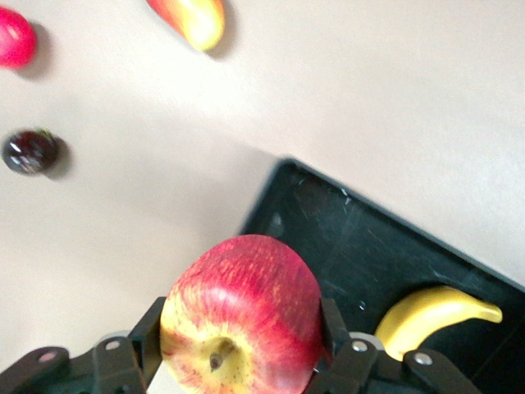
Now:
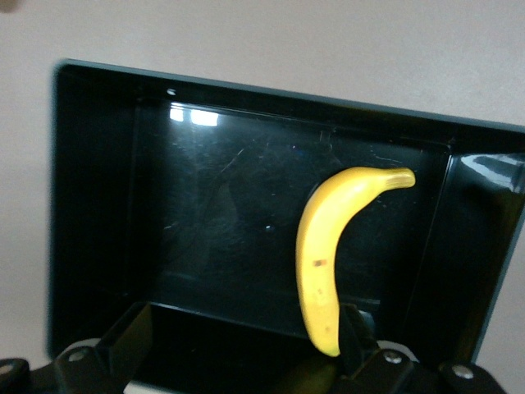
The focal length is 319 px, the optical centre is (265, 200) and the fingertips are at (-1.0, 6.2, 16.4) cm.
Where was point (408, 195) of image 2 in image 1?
[487, 325]
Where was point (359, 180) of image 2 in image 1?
[458, 303]
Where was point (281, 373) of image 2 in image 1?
out of view
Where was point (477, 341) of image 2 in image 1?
out of view
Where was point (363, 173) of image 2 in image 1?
[462, 299]
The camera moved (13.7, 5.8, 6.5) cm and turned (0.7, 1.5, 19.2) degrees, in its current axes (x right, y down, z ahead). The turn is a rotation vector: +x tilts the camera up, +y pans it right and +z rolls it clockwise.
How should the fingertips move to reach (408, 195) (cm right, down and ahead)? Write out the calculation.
Same point in image 1: (487, 325)
Lens distortion: small
Corrected for the turn = (487, 325) rotated by (-0.7, -1.5, -19.2) degrees = (504, 249)
Parallax in x = 504 - 408 = 96 px
Pixels from centre = 504 - 265 = 239 px
Depth = (focal length * move right - pixels from centre * move ahead) / parallax = (319 * 13.7 - 239 * 6.5) / 96 = (4370.3 - 1553.5) / 96 = 2816.8 / 96 = 29.3 cm
Right of the camera = (x - centre x) * depth / focal length = (408 - 265) * 29.3 / 319 = 13.1 cm
Down from the camera = (y - centre y) * depth / focal length = (195 - 200) * 29.3 / 319 = -0.5 cm
Offset = (right, down, depth) - fingertips = (13.1, -0.5, 29.3) - (-1.0, 6.2, 16.4) = (14.1, -6.7, 12.9) cm
If I closed now, would that point be between the fingertips? no
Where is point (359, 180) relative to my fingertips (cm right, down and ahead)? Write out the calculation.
Same point in image 1: (458, 303)
Lens distortion: small
Corrected for the turn = (458, 303) rotated by (-0.7, -1.5, -19.2) degrees = (471, 239)
Parallax in x = 471 - 359 = 112 px
Pixels from centre = 471 - 265 = 206 px
Depth = (focal length * move right - pixels from centre * move ahead) / parallax = (319 * 13.7 - 206 * 6.5) / 112 = (4370.3 - 1339) / 112 = 3031.3 / 112 = 27.1 cm
Right of the camera = (x - centre x) * depth / focal length = (359 - 265) * 27.1 / 319 = 8.0 cm
Down from the camera = (y - centre y) * depth / focal length = (180 - 200) * 27.1 / 319 = -1.7 cm
Offset = (right, down, depth) - fingertips = (8.0, -1.7, 27.1) - (-1.0, 6.2, 16.4) = (9.0, -7.9, 10.7) cm
If I closed now, would that point be between the fingertips? no
